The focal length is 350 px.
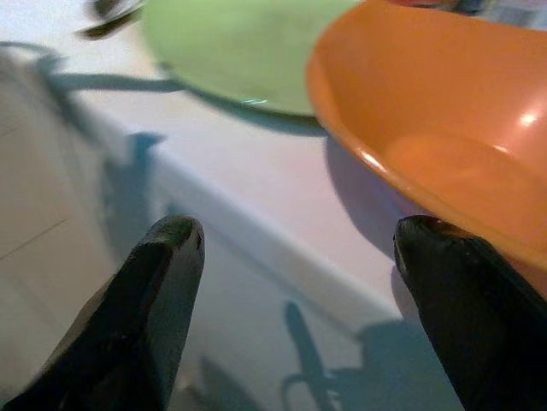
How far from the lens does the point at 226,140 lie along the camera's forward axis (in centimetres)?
18.5

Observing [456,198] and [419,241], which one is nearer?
[419,241]

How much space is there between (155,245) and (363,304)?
0.091m

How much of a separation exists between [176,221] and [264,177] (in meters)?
0.081

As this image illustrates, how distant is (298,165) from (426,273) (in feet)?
0.327

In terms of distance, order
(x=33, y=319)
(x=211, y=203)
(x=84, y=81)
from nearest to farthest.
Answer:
1. (x=211, y=203)
2. (x=84, y=81)
3. (x=33, y=319)

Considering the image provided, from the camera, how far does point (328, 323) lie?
0.533ft

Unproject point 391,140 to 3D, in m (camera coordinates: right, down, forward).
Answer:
(0.064, -0.033, 0.188)

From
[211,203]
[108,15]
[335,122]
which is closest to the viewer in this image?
[335,122]

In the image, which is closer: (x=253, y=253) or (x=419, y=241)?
(x=419, y=241)

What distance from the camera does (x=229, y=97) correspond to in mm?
200

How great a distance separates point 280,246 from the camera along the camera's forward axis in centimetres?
15.2

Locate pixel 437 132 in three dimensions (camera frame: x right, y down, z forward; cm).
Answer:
(9.3, -3.9, 19.6)

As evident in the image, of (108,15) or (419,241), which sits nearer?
(419,241)

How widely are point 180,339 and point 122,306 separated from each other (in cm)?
2.4

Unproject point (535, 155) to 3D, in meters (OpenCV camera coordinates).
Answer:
(0.139, -0.024, 0.182)

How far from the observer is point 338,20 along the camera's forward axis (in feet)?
0.560

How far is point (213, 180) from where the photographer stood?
6.55 inches

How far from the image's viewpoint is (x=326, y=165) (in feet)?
0.582

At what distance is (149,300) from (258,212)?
95 mm

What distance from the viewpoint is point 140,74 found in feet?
0.724

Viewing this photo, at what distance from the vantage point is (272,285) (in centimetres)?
17.9
